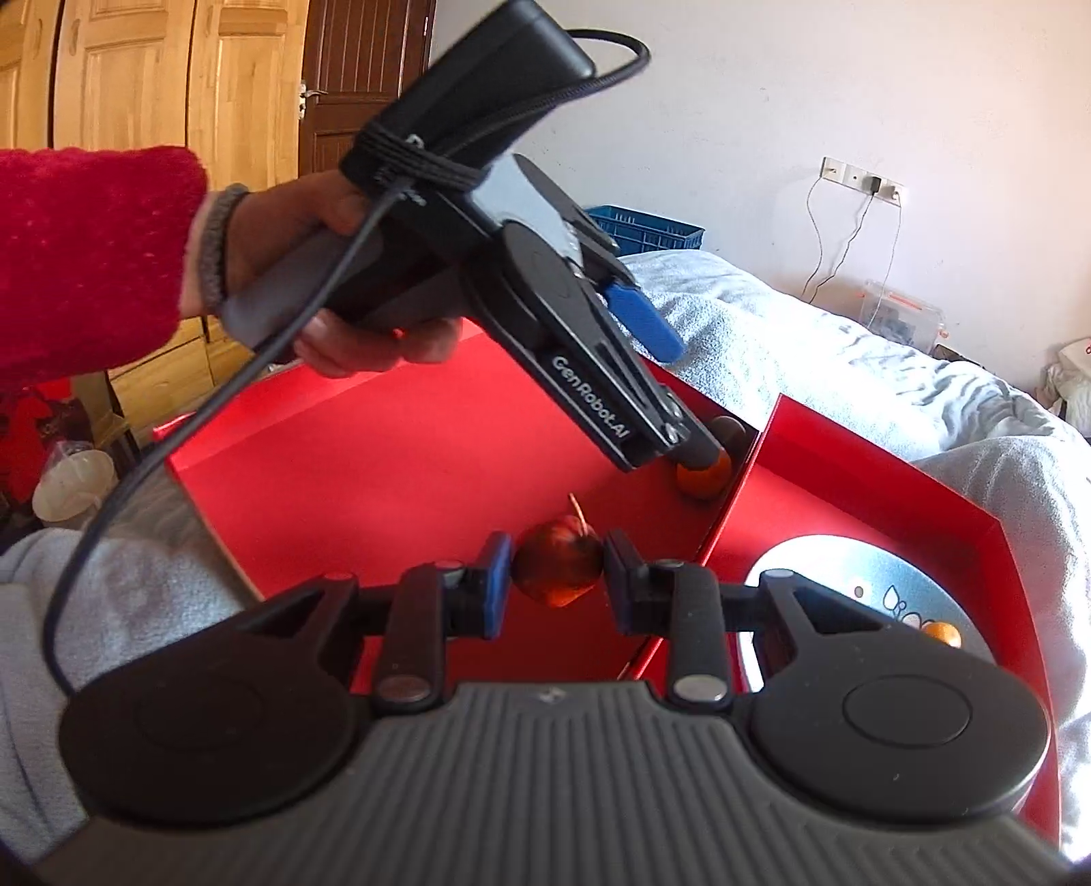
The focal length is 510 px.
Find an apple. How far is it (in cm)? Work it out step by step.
Position in the image: (558, 560)
Edge pixels: (518, 588), (596, 535)
Size in pixels = √((596 - 518)² + (588 - 535)²) = 94 px
Real size ≈ 2.7 cm
Distance from the camera = focal length · real size / size in pixels = 510 · 2.7 / 94 = 14.6 cm
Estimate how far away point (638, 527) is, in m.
0.31
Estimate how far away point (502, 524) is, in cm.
28.5
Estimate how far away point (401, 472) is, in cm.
29.7
